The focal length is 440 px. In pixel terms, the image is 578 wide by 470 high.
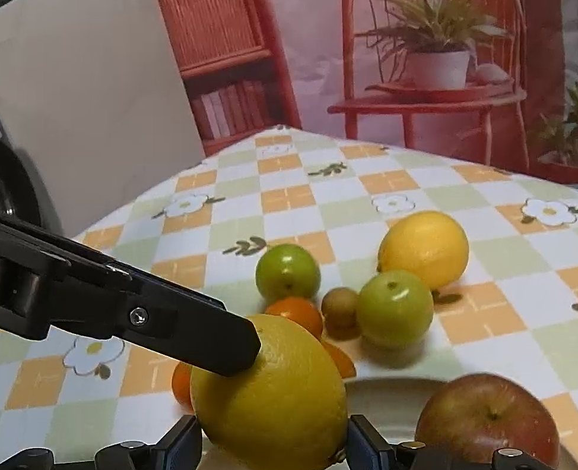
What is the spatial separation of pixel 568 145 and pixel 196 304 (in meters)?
1.11

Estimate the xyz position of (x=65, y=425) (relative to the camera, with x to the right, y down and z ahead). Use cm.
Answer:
(-15.2, 12.2, 25.1)

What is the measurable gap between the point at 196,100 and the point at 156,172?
1.469ft

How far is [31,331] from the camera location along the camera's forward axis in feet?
0.27

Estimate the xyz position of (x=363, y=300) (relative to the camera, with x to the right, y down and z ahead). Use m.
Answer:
(0.044, 0.038, 0.258)

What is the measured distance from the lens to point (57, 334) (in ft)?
1.13

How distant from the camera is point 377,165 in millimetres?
515

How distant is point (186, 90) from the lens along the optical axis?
2.842 ft

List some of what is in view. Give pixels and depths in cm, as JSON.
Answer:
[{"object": "yellow lemon", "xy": [273, 404], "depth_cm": 12.2}, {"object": "red apple", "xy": [490, 419], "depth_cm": 14.2}, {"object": "pale plate", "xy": [389, 390], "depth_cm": 20.7}, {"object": "printed backdrop", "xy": [442, 24], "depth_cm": 80.9}]

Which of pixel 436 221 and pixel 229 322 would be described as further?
pixel 436 221

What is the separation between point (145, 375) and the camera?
28.2cm

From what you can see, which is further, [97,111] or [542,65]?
[97,111]

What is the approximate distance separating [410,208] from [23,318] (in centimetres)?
37.4

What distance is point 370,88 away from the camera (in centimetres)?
88.6

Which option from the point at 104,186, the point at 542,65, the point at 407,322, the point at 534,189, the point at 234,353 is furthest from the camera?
the point at 104,186

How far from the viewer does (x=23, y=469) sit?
0.07m

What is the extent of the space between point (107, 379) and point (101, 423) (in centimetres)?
4.0

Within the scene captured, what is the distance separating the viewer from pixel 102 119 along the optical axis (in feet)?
3.87
